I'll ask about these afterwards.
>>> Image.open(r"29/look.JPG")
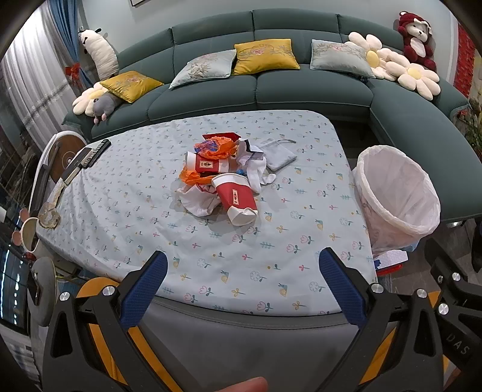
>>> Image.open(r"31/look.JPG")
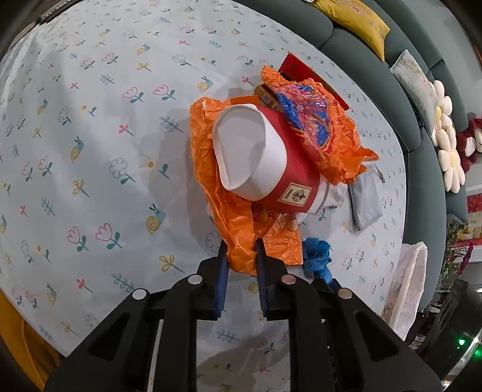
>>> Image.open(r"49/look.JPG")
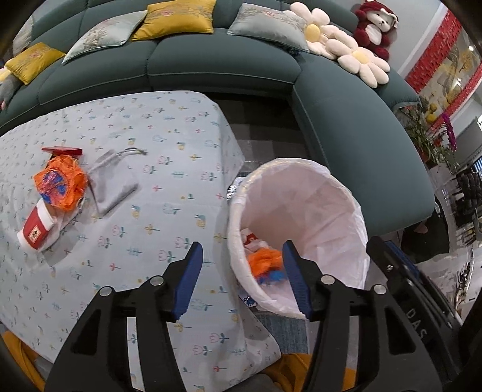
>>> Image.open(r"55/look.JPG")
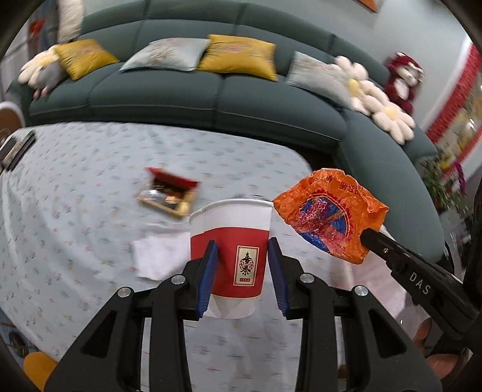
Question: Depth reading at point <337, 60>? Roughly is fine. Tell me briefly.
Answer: 99 centimetres, roughly.

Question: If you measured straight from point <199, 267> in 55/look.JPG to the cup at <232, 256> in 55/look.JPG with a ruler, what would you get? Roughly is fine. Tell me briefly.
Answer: Just about 3 centimetres.

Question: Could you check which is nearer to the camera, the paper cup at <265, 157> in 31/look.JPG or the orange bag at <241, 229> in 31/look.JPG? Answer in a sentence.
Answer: The paper cup is the nearer one.

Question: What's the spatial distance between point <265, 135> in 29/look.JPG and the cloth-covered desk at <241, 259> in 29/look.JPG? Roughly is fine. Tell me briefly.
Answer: Roughly 34 centimetres.

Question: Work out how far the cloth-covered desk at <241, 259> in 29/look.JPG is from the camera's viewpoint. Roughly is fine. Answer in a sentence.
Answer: It's roughly 30 centimetres from the lens.

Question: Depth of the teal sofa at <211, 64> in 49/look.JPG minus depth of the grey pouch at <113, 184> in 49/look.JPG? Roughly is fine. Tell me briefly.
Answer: About 39 centimetres.

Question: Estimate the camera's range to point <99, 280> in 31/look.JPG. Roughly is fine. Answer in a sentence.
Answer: It's about 10 centimetres away.

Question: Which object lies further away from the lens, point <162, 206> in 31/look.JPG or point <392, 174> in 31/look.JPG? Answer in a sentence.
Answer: Point <392, 174> in 31/look.JPG, it's more distant.

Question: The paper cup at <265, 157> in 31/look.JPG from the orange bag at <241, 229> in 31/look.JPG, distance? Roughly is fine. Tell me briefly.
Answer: About 5 centimetres apart.

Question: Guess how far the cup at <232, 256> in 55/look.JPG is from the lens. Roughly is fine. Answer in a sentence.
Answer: It's 12 centimetres away.

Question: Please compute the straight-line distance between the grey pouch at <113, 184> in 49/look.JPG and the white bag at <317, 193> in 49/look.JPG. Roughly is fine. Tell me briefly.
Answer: Straight line: 37 centimetres.

